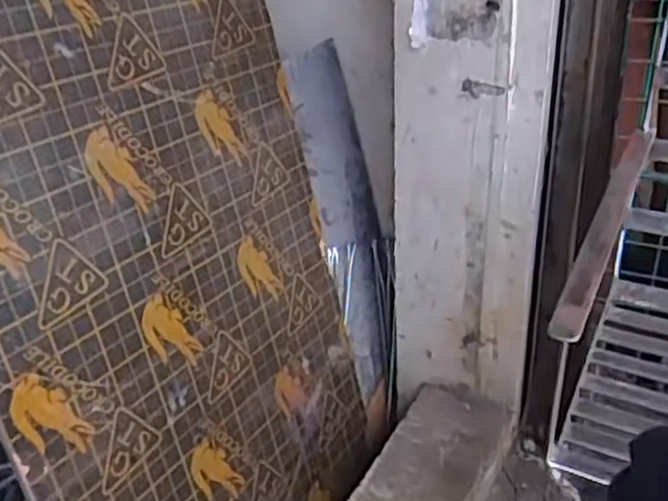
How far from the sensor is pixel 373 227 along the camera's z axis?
4.069 ft

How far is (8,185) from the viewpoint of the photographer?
24.92 inches

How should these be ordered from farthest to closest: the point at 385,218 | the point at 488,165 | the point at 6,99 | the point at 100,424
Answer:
the point at 385,218
the point at 488,165
the point at 100,424
the point at 6,99

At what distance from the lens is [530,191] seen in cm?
94.8

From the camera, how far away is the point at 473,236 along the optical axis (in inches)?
40.57

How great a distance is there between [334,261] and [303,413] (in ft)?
0.798

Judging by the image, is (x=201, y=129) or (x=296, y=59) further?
(x=296, y=59)

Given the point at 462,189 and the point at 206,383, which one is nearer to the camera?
the point at 206,383

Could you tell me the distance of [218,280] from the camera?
34.41 inches

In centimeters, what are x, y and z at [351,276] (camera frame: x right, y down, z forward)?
(2.8, 4.3, 117.1)

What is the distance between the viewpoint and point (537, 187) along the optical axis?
0.949 metres

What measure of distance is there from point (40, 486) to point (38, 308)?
17.4 cm

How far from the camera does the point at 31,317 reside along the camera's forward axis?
65.7 centimetres

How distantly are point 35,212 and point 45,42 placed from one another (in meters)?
0.167

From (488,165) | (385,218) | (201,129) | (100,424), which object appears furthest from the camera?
(385,218)

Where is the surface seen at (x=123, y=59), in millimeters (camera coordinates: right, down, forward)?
(-230, -208, 736)

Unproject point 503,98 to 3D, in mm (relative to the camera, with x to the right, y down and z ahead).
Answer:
(219, -197, 909)

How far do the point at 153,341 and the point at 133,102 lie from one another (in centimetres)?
27.0

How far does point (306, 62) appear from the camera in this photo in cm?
104.0

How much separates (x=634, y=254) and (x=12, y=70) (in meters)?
0.910

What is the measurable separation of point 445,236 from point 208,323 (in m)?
0.396

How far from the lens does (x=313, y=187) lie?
1.080m

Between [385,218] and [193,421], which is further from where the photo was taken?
[385,218]
